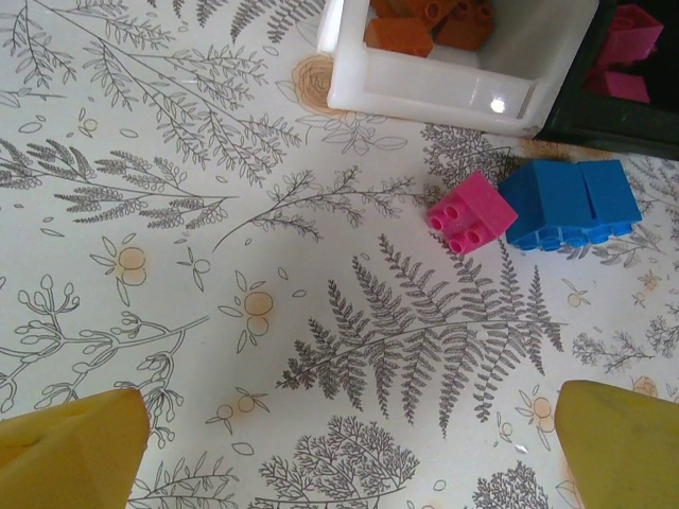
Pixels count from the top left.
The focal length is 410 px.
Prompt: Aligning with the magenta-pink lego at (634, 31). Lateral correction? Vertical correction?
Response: right 17.4 cm and up 8.6 cm

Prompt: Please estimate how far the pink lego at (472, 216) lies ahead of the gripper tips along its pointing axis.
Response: 12.0 cm

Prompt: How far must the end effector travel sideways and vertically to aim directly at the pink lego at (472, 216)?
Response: right 6.1 cm and up 0.1 cm

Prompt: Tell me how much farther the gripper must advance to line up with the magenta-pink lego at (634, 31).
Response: 21.4 cm

